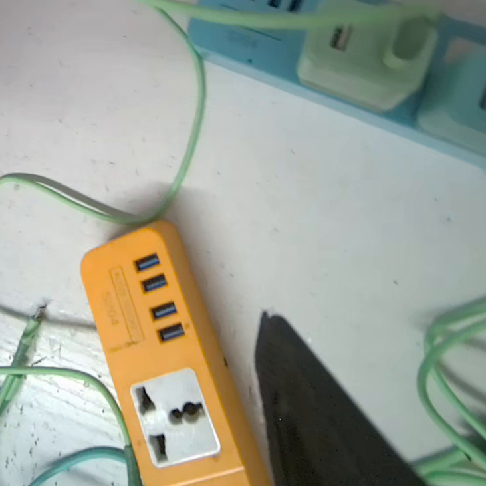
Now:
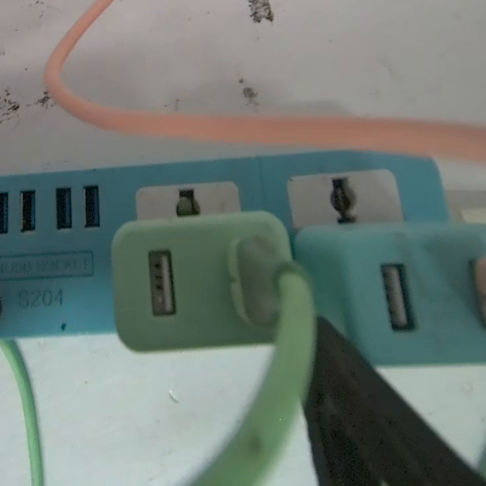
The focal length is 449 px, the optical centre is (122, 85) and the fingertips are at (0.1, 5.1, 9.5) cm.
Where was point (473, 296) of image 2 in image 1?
out of view
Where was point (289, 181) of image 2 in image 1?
[454, 38]
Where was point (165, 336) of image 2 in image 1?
[329, 61]
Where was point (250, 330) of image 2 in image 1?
[385, 71]
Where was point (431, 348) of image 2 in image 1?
out of view
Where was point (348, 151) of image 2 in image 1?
out of view
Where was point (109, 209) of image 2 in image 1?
[309, 4]
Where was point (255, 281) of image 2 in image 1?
[402, 47]
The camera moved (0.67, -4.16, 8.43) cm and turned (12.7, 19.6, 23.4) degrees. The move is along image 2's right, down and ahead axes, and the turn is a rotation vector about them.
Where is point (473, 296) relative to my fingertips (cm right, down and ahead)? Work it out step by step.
Same point in image 1: out of view, so can't triangulate
Depth ≈ 9.2 cm
Right of the camera ≈ 7.2 cm
Down from the camera ≈ 4.1 cm
Offset = (right, down, depth) − fingertips = (7.2, 4.1, 9.2) − (0.1, 5.1, 9.5) = (7.1, -1.0, -0.3) cm
Would closing now pinch that exact spot? no
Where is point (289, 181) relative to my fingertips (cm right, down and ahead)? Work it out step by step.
Same point in image 1: (454, 38)
Lens distortion: small, but non-square pixels can throw off triangulation
Depth ≈ 14.5 cm
Right of the camera ≈ 5.4 cm
Down from the camera ≈ 2.9 cm
Offset = (right, down, depth) − fingertips = (5.4, 2.9, 14.5) − (0.1, 5.1, 9.5) = (5.3, -2.2, 5.0) cm
Would closing now pinch that exact spot? no
